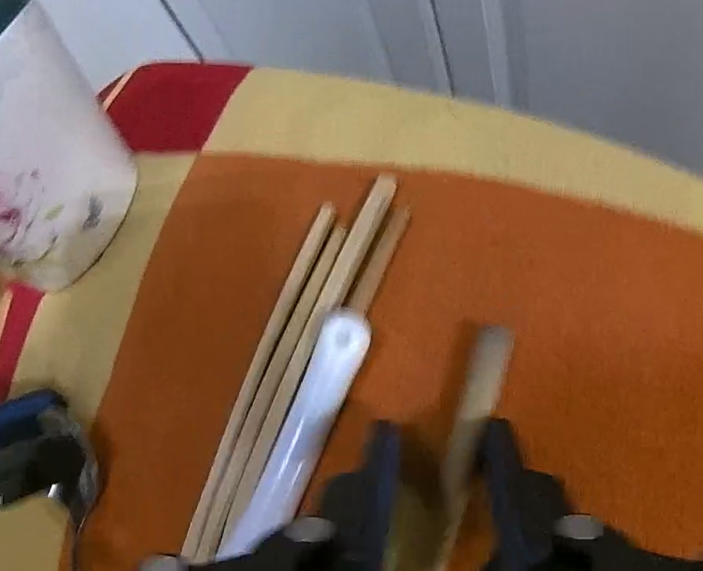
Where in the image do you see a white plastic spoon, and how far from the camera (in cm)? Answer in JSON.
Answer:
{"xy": [310, 425], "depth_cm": 13.1}

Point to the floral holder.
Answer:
(8, 197)

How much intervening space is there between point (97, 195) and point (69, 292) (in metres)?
0.051

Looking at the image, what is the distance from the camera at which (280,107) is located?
0.696 feet

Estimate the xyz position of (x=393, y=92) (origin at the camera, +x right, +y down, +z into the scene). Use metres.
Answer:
(0.015, -0.081, 0.192)

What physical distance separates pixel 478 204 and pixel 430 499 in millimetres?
93

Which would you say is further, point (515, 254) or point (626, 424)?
point (515, 254)

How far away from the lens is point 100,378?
0.590 feet

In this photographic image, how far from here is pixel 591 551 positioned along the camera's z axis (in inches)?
2.51

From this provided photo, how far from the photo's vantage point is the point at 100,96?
304mm

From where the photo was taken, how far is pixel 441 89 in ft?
1.890

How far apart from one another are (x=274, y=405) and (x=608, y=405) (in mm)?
95

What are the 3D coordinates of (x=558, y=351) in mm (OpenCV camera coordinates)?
(56, 18, 123)

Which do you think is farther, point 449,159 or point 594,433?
point 449,159

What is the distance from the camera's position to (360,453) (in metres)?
0.130

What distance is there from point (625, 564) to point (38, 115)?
22.8 cm

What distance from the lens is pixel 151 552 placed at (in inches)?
5.45

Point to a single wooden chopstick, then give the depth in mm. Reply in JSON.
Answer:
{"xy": [479, 378], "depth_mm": 125}

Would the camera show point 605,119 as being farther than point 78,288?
Yes

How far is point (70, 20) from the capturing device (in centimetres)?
52.2
